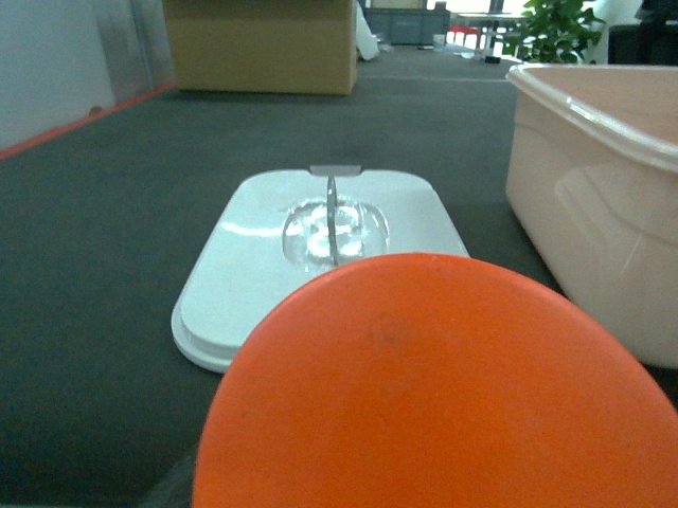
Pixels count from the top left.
1. Not the pixel distance, the real one: how far is the spot at <56, 350> from the spot at <555, 446>, in centimeters? Tell me briefly.
Around 32.4 cm, point to point.
2. Say which is nearer to the lens: the spot at <399, 453> or the spot at <56, 350>. Tell me briefly.
The spot at <399, 453>, by the look of it.
3. What's the distance from my viewpoint to the spot at <13, 273>, in centimeters? Answer in a sentence.
I'd say 36.9 cm.
4. So is the spot at <555, 446> further from the camera than 4.8 cm, would you say? True or false?
True.
5. Tell me the distance between the camera and the spot at <332, 25>. I need it in centimeters. Tell me briefly.
Close to 100.9 cm.
6. 49 cm — is the spot at <248, 157> closer than that to the camera? True or false?
False.
7. What depth would a depth sensor at the camera report for the spot at <139, 104>, in centimeters? Tell me briefly.
Roughly 98.2 cm.
